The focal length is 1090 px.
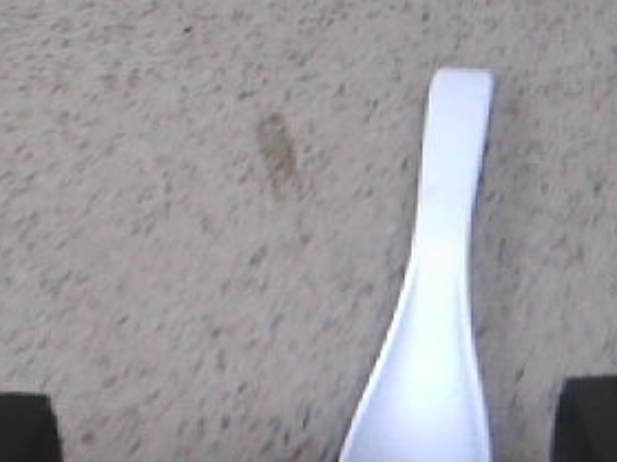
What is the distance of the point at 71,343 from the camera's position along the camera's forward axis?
0.994 ft

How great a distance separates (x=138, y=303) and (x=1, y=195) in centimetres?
5.9

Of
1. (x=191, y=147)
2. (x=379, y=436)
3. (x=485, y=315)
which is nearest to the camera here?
(x=379, y=436)

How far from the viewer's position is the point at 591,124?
312 millimetres

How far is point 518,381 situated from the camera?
282 mm

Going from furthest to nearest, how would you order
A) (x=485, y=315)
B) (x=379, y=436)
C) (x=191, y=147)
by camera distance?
(x=191, y=147)
(x=485, y=315)
(x=379, y=436)

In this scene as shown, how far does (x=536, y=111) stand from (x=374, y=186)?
0.172ft

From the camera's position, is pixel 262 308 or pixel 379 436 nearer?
pixel 379 436

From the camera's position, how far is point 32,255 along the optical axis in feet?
1.04

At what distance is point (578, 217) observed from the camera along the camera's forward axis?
30.0 centimetres

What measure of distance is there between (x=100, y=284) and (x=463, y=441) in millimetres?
112

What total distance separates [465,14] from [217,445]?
150 mm

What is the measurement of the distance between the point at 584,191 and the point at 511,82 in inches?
1.62

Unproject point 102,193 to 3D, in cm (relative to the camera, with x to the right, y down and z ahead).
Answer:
(-6.1, -1.1, 32.3)

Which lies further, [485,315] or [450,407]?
[485,315]

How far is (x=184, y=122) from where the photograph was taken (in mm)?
331

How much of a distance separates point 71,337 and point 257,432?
60mm

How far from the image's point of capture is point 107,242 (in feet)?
1.04

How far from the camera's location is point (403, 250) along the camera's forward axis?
30.2 cm

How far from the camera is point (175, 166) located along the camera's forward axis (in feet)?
1.06

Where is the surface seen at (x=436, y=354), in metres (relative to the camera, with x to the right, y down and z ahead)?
(0.031, 0.031, 0.271)

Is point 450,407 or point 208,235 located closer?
point 450,407

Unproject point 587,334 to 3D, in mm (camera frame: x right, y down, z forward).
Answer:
(72, 27, 285)
